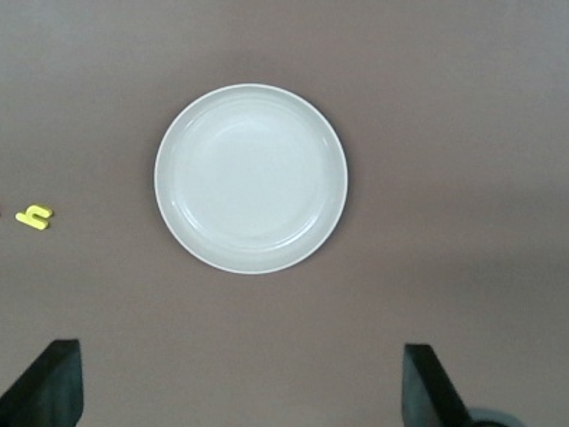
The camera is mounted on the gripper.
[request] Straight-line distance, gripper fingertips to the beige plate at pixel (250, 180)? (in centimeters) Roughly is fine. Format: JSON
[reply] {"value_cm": 42}
